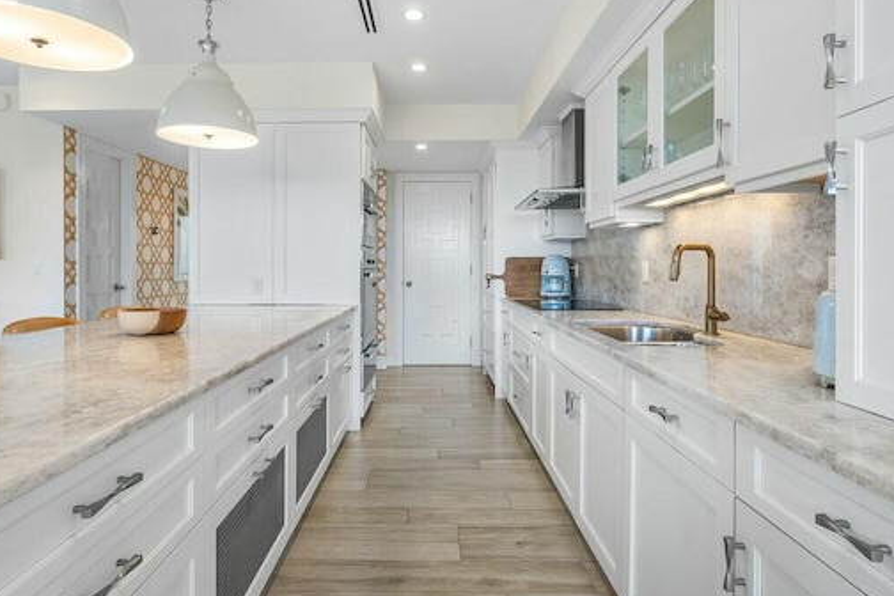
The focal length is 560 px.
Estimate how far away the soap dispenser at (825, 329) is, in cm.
116.1
